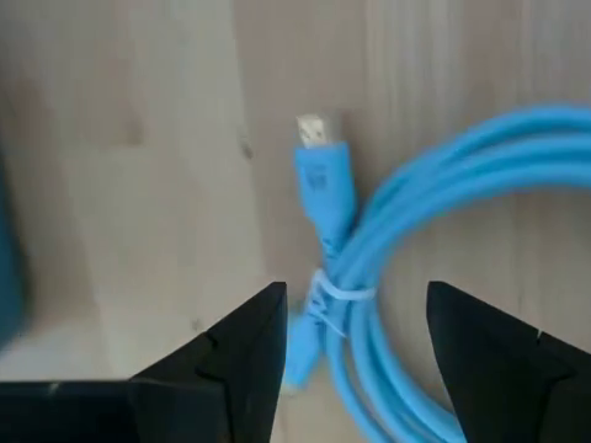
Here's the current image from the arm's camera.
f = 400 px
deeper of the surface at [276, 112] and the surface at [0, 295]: The surface at [0, 295]
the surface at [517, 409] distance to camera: 6.4 centimeters
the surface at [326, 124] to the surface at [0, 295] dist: 17.8 centimeters
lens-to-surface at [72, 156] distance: 18.1 centimeters
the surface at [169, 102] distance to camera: 15.9 centimeters
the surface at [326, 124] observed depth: 13.9 centimeters
